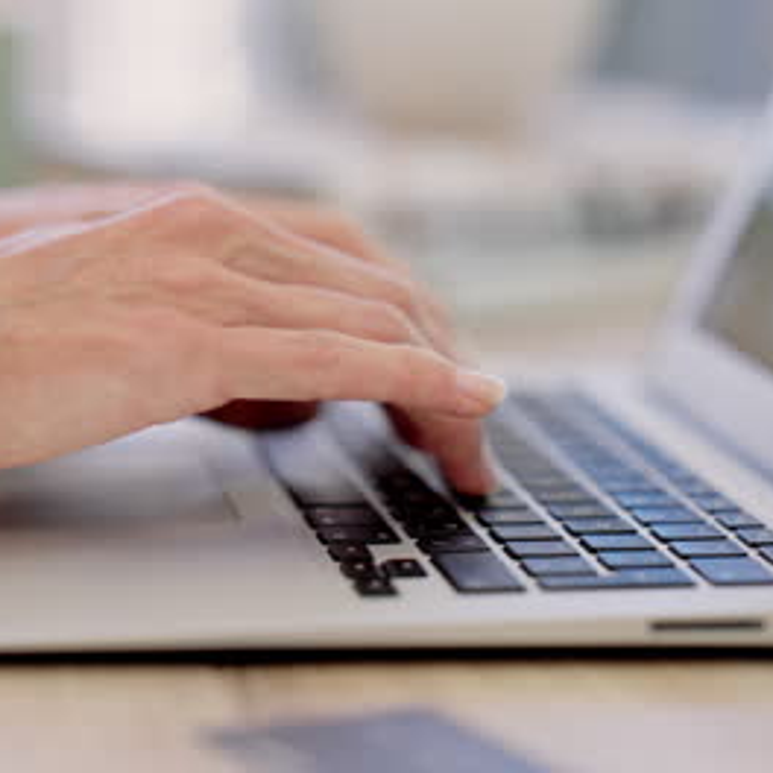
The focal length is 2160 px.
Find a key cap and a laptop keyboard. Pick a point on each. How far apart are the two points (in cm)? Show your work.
Key cap: at (622, 581), depth ≈ 43.5 cm
Laptop keyboard: at (534, 516), depth ≈ 47.2 cm
Gap across the image ≈ 1.7 cm
Depth gap = 47.2 - 43.5 = 3.7 cm
Distance = √(gap across the image² + depth gap²) = √(1.7² + 3.7²) = 4.1 cm
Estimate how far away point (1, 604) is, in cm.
42.3
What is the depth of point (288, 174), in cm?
105.2
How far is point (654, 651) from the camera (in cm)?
43.3
